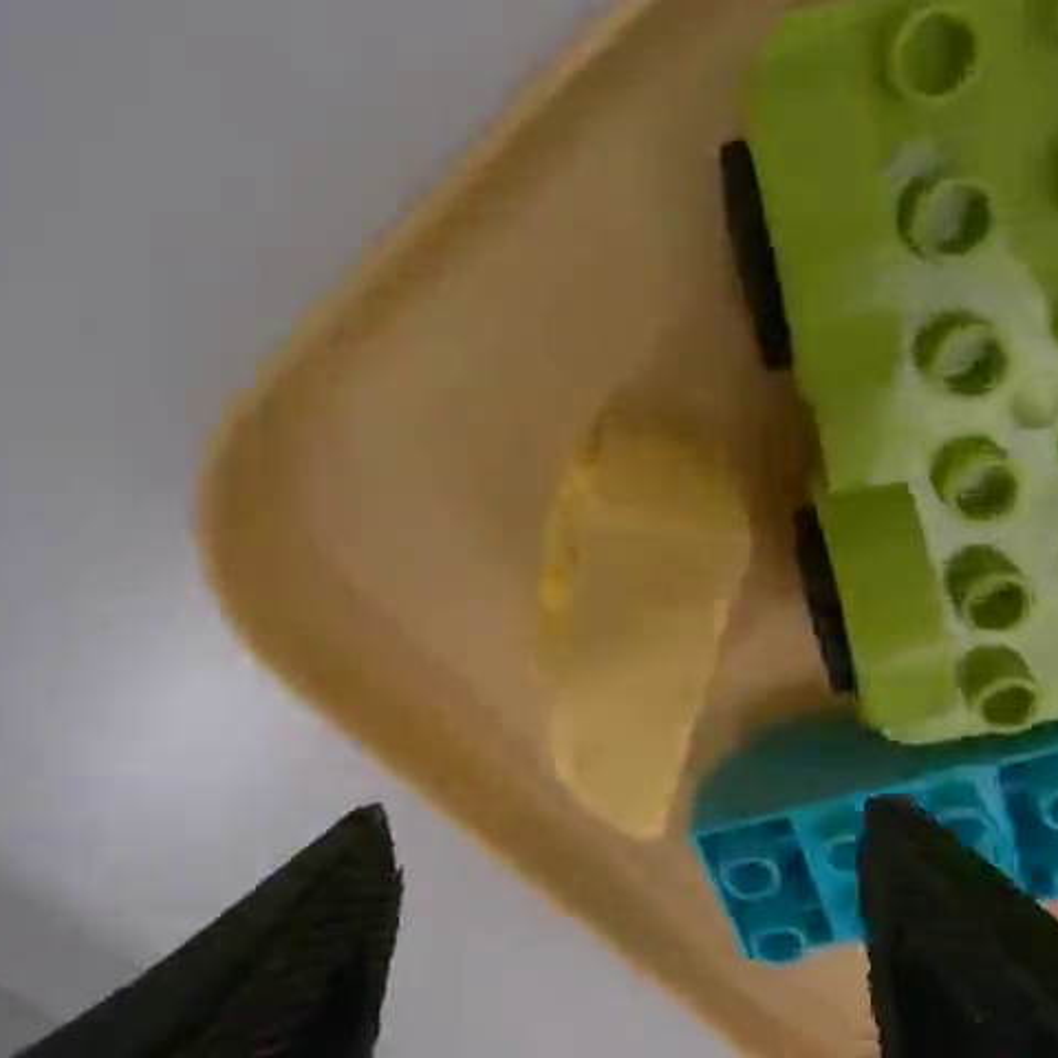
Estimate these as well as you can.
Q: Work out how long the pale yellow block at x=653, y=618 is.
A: 2.0 in
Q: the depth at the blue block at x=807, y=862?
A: 5.5 in
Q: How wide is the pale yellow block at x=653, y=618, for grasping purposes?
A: 1.0 in
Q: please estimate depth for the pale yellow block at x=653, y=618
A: 4.2 in
